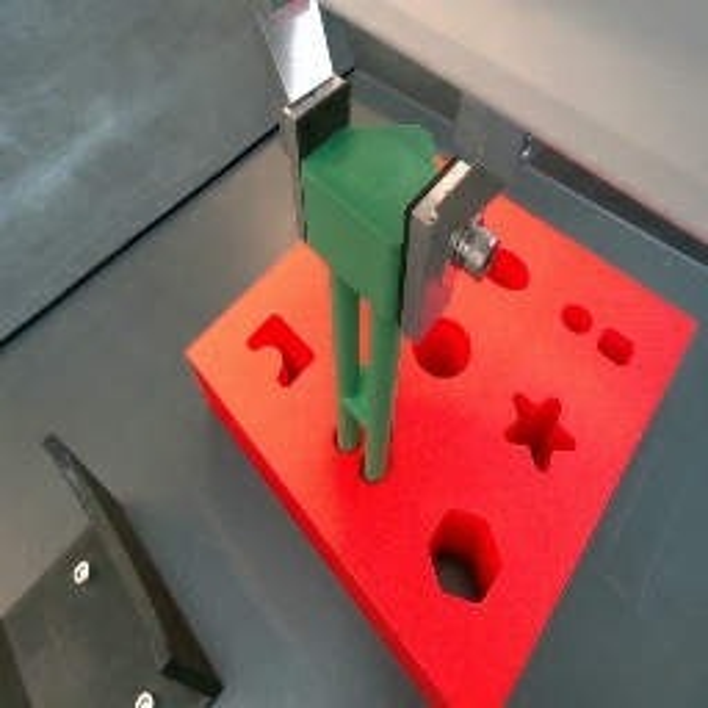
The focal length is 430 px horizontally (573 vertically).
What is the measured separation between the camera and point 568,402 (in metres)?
0.24

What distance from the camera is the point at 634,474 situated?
0.896 feet

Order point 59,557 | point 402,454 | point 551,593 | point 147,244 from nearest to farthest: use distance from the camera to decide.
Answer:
point 551,593 < point 402,454 < point 59,557 < point 147,244

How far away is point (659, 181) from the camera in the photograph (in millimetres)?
62

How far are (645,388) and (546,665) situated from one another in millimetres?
129

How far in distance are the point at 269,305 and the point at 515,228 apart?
18.0 cm

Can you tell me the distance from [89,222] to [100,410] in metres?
0.14

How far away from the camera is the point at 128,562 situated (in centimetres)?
21.2

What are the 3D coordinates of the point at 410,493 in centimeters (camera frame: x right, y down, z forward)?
(3.4, 5.5, 22.6)

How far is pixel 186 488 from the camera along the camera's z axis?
11.41 inches

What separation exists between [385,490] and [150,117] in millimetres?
355

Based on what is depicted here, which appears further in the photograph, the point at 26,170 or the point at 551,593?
the point at 26,170

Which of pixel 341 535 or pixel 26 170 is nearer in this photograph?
pixel 341 535

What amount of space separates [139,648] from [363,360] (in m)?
0.18

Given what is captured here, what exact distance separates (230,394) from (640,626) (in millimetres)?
251

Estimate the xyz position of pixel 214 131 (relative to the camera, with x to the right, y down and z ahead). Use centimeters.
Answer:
(-13.4, -17.0, 43.6)

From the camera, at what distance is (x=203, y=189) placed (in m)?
0.43

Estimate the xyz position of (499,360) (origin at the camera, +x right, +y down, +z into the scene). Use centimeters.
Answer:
(9.2, 0.3, 25.9)

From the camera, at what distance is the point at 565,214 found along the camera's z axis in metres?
0.38

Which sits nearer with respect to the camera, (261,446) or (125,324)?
(261,446)

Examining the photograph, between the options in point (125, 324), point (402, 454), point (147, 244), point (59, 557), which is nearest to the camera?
point (402, 454)

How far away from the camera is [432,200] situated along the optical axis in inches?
4.20

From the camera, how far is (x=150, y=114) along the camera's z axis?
16.12 inches
